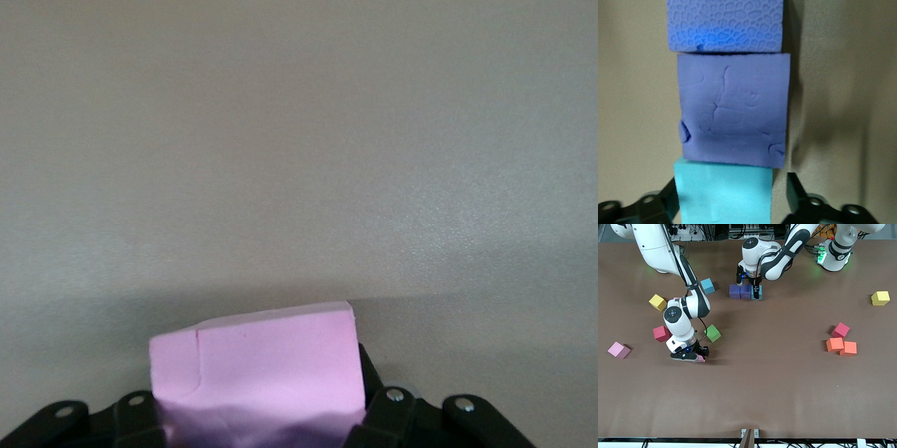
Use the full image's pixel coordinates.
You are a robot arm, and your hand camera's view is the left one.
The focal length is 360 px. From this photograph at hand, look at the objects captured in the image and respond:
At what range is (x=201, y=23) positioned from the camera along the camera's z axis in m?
0.203

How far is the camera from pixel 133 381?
184mm

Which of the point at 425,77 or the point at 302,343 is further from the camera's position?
the point at 425,77

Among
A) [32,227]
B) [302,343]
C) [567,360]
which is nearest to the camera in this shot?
[302,343]

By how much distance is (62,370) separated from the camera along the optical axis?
0.187m

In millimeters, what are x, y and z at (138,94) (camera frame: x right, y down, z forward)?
(-91, -73, 201)

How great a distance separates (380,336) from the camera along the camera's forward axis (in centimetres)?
17.8

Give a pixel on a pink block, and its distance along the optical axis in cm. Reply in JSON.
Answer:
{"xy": [258, 374], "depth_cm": 10.7}

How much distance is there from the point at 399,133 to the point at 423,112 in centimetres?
1.7

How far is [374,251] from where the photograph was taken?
18.3cm

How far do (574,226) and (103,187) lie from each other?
245mm

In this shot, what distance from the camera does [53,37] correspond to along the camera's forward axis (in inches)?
8.19

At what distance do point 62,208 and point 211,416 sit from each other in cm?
15.3

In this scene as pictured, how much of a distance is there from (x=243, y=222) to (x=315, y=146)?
55 millimetres

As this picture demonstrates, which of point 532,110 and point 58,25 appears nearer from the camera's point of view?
point 532,110

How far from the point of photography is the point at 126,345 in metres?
0.186

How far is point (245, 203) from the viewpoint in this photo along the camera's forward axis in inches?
7.51

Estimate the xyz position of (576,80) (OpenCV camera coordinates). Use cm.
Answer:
(14.2, -7.5, 18.6)
